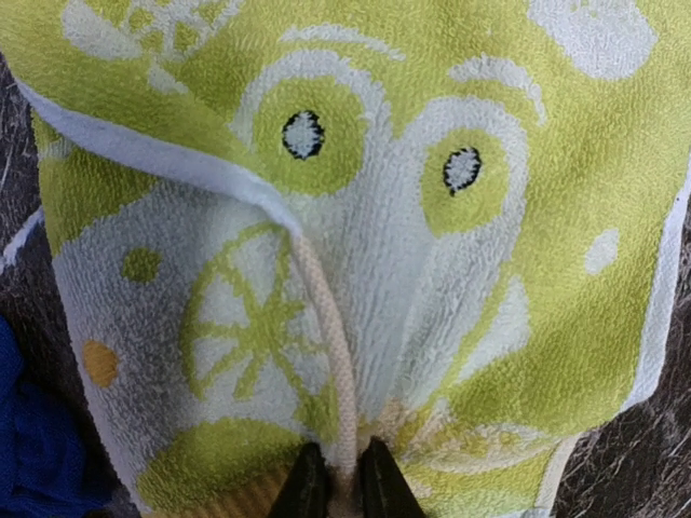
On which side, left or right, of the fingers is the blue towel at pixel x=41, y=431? Left
